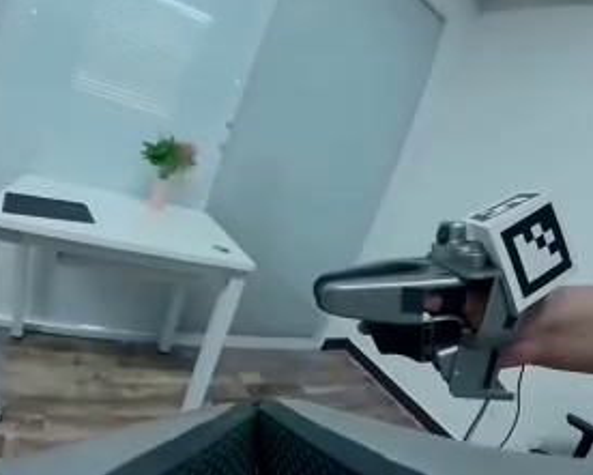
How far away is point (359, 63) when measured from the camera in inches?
71.18

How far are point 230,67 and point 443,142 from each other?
1558 millimetres

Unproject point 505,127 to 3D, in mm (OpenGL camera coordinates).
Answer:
(1356, 693, -1869)

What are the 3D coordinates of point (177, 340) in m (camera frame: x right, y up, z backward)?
(-0.687, -0.608, -1.766)

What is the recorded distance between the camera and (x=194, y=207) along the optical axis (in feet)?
5.180

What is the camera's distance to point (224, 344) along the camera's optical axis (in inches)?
76.97

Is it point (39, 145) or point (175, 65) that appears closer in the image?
point (39, 145)

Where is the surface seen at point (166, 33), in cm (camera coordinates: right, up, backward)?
(-56.7, 92.2, -123.8)

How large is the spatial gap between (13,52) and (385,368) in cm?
281.5

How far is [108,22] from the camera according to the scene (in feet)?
3.591

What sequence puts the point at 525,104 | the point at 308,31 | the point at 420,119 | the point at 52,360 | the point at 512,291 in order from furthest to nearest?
the point at 420,119 > the point at 525,104 > the point at 308,31 > the point at 52,360 > the point at 512,291

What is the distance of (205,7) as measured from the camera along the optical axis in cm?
128.0

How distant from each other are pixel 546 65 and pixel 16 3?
286.4cm

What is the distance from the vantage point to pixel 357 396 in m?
2.003

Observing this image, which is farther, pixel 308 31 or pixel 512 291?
pixel 308 31

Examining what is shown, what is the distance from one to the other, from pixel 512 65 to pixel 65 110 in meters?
2.643

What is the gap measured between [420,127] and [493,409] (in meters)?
1.855

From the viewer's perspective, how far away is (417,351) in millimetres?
261

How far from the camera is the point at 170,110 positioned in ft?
4.483

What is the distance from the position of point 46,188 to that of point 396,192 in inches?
80.46

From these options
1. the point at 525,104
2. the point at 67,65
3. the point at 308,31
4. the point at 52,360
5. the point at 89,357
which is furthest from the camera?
the point at 525,104

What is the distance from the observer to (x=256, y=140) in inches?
64.47
